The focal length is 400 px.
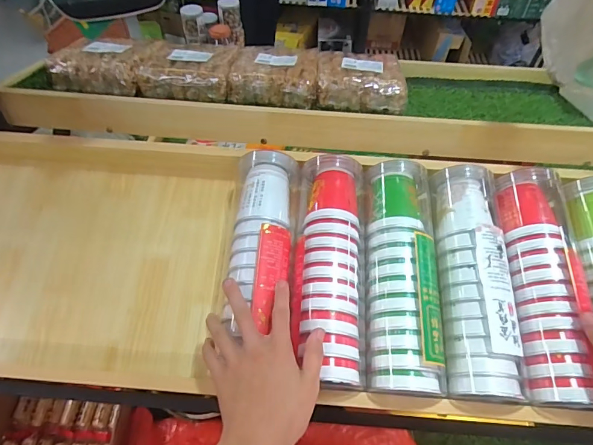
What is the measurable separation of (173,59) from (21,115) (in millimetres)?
280

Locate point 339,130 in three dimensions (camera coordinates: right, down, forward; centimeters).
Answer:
(6.9, -14.7, 64.8)

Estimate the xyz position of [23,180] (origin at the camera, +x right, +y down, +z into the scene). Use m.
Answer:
(-0.409, -0.063, 0.608)

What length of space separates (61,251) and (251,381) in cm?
35.7

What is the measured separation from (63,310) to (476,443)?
2.503ft

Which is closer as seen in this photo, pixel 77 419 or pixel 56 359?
pixel 56 359

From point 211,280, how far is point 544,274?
414 mm

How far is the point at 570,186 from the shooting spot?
1.782 ft

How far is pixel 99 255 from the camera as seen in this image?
1.850 ft

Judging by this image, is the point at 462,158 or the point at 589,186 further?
the point at 462,158

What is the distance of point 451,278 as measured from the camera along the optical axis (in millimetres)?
486

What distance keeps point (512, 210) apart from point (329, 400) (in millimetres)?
333

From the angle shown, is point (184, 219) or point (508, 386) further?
point (184, 219)

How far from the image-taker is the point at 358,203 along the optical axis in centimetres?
53.7

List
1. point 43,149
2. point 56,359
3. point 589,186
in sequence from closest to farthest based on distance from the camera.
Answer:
point 56,359 → point 589,186 → point 43,149

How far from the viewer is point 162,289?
542 millimetres

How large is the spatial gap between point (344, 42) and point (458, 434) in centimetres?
243.3

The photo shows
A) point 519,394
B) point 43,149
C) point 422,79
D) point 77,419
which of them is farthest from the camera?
point 422,79

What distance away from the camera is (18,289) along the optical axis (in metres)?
0.536

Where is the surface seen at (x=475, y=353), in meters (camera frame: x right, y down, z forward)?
(0.197, 0.144, 0.446)

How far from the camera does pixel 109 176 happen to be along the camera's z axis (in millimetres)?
615

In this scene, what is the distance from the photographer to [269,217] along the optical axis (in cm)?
50.9

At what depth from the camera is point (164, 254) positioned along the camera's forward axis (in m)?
0.562
